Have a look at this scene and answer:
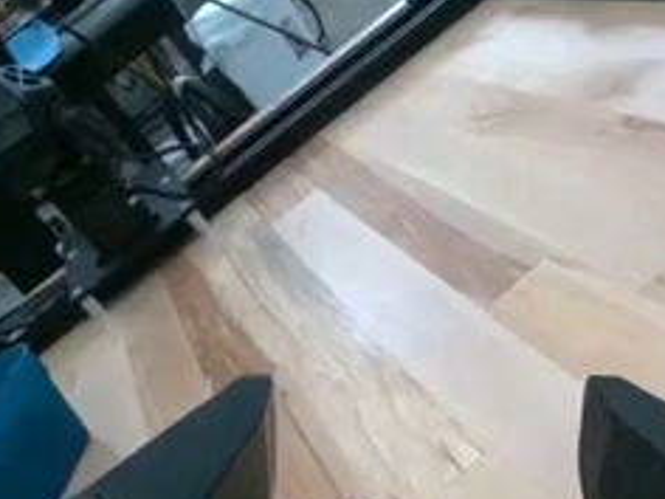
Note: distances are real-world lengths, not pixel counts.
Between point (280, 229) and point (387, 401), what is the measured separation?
28.6 centimetres

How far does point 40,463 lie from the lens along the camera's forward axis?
21.62 inches

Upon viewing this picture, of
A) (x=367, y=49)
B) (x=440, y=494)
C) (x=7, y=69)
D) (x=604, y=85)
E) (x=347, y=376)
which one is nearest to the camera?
(x=440, y=494)

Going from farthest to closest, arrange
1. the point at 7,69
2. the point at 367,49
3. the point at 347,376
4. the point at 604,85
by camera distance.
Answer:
1. the point at 367,49
2. the point at 7,69
3. the point at 604,85
4. the point at 347,376

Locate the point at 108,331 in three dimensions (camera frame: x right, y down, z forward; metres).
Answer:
(-0.181, 0.067, 0.741)

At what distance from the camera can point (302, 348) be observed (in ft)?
1.73

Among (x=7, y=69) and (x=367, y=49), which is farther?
(x=367, y=49)

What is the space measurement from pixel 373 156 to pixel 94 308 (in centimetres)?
28.1

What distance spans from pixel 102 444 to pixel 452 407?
0.906 feet

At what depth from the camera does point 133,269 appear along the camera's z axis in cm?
79.1

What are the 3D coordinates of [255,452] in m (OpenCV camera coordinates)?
(-0.007, 0.020, 0.089)

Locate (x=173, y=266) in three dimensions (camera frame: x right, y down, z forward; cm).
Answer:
(-13.4, 1.5, 77.2)

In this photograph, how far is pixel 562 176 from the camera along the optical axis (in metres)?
0.51

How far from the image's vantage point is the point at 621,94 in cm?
54.4

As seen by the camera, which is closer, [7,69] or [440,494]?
[440,494]

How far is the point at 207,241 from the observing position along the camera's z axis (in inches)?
30.38

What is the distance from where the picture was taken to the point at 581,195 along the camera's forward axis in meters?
0.48

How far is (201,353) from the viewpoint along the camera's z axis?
606 mm

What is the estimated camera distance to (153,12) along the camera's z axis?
1246 millimetres

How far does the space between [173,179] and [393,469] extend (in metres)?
0.50

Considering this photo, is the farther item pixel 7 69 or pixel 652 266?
pixel 7 69

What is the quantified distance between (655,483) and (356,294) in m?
0.46

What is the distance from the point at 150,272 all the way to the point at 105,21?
54.3 centimetres
